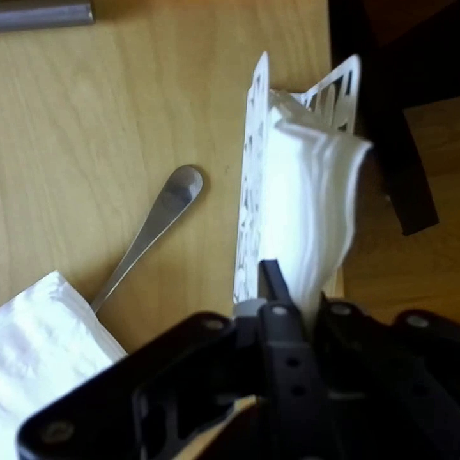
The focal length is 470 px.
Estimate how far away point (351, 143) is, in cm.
14.5
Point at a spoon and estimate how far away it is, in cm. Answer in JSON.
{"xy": [183, 186], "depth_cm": 34.1}
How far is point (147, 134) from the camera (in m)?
0.34
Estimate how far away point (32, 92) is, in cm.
33.5
